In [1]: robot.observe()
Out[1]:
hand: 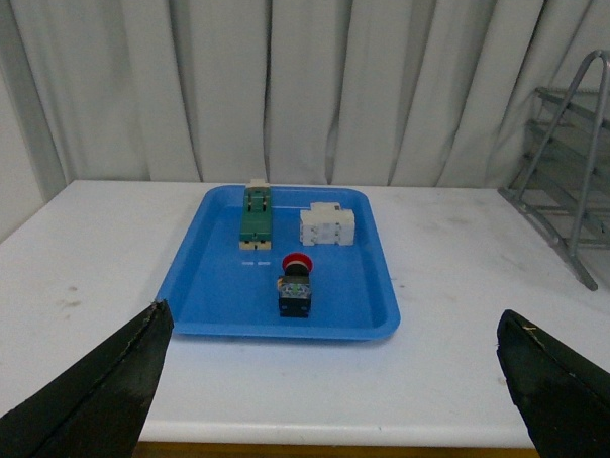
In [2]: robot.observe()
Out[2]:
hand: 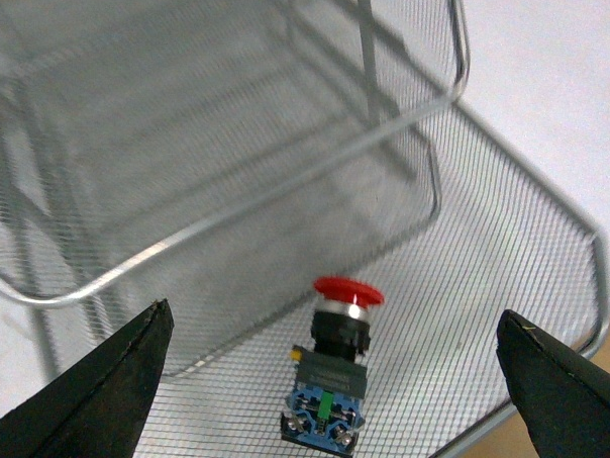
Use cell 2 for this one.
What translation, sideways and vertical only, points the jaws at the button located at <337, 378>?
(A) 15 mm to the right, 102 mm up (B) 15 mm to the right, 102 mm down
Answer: (B) 15 mm to the right, 102 mm down
